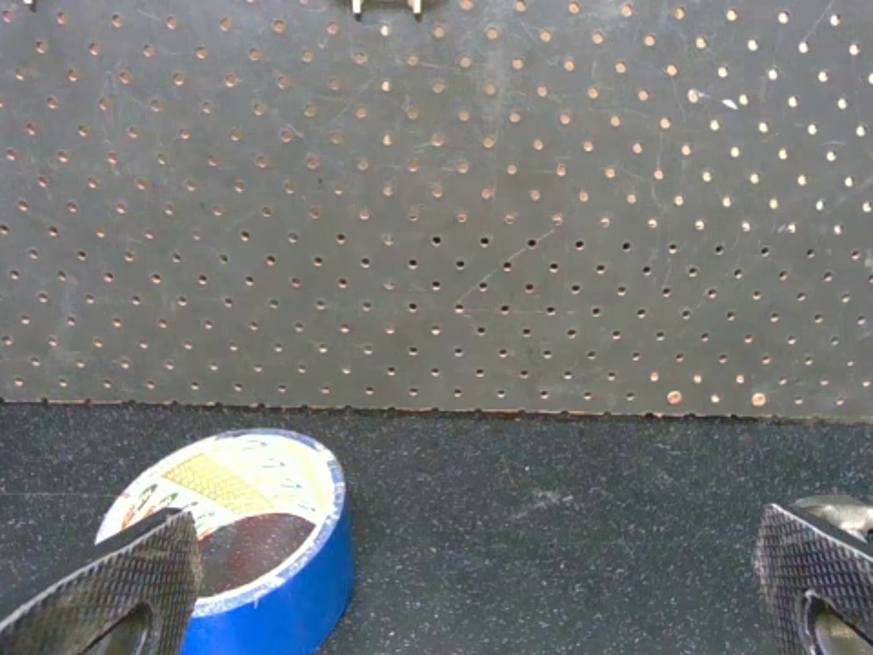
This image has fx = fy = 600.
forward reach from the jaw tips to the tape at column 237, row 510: 13cm.
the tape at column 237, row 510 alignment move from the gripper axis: Left by 12cm, down by 13cm.
